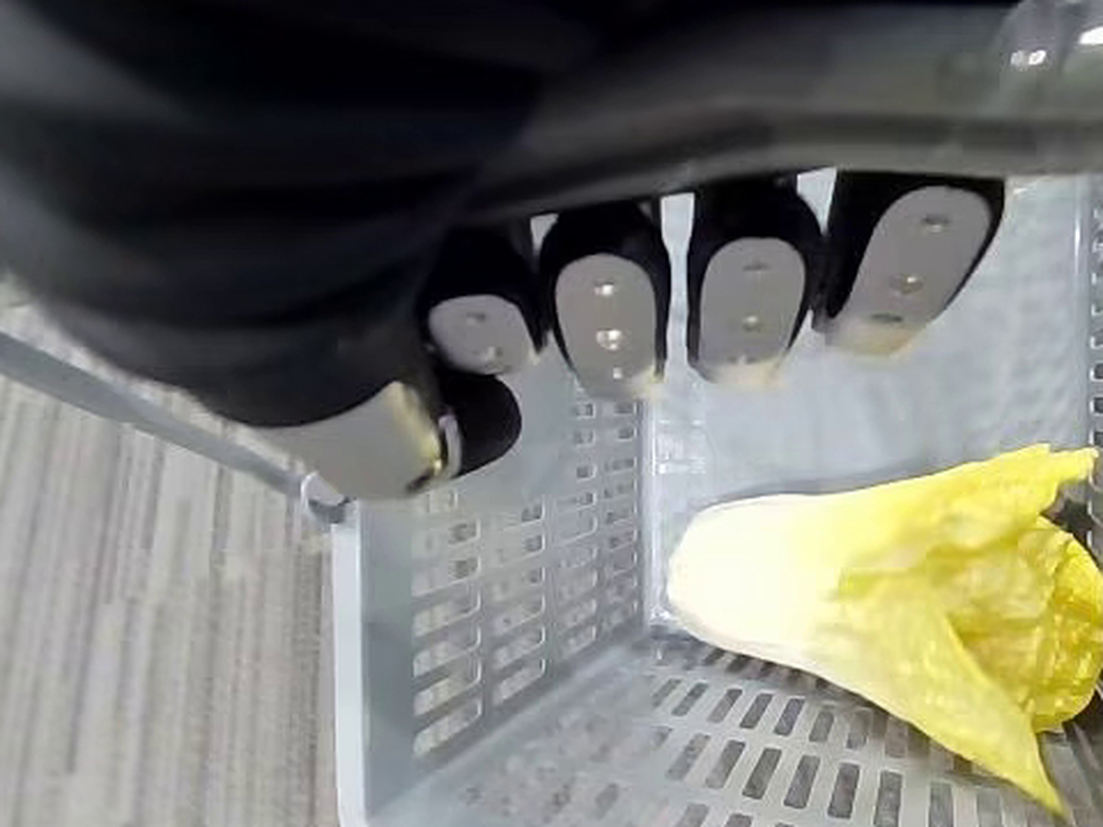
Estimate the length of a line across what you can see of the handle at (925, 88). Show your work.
Physical size ~ 1.3 cm
Edge pixels: (916, 10), (936, 170)
Size in pixels = sqrt((936 - 916)**2 + (170 - 10)**2) = 161 px
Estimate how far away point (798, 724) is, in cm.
26.9
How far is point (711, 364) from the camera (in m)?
0.101
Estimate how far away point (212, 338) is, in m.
0.065
